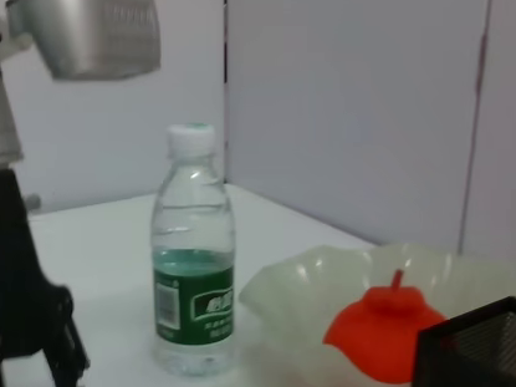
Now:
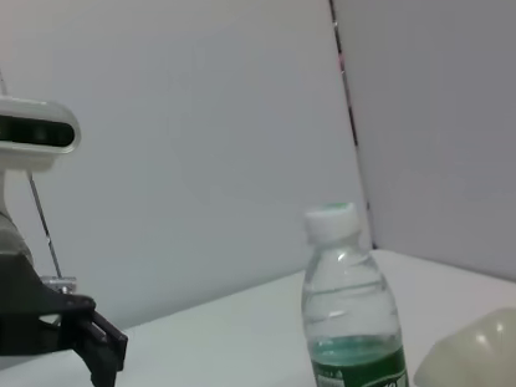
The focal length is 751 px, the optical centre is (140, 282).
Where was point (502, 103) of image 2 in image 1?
[358, 62]
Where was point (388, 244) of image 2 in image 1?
[238, 180]
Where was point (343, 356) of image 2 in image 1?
[182, 268]
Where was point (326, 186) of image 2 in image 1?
[191, 114]
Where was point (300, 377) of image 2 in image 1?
[139, 290]
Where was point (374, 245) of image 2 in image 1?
[226, 180]
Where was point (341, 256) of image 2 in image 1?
[194, 175]
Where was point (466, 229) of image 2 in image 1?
[308, 175]
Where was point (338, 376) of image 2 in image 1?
[175, 285]
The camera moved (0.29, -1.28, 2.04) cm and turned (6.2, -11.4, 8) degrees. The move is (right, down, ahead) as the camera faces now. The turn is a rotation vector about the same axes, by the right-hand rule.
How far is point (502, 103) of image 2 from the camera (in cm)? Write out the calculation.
Same point in image 1: (358, 62)
Lens distortion: small
With the camera's turn undone = (358, 62) rotated by (-6.2, 11.4, -8) degrees = (493, 94)
Shift in x = 493 − 502 = -9 px, too small to triangulate
Depth by eye ≈ 70.3 cm
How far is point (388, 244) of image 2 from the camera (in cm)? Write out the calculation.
Same point in image 1: (238, 180)
Lens distortion: small
With the camera's turn undone = (238, 180) rotated by (-6.2, 11.4, -8) degrees = (384, 235)
Shift in y = 235 − 244 = -9 px, too small to triangulate
Depth by eye ≈ 96.2 cm
